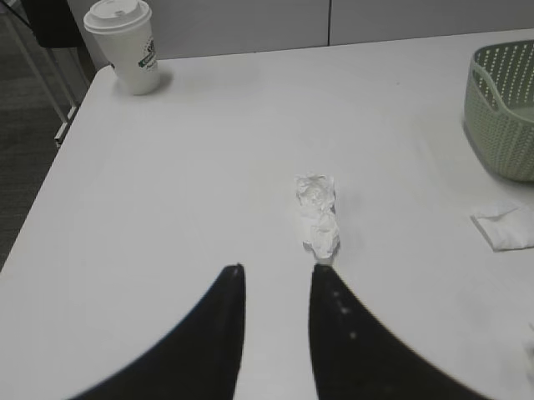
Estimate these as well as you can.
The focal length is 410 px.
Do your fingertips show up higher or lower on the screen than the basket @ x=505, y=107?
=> lower
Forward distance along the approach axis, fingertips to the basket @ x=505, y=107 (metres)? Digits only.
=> 0.316
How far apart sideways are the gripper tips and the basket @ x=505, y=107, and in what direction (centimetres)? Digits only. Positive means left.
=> -23.2
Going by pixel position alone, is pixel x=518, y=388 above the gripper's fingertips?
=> no
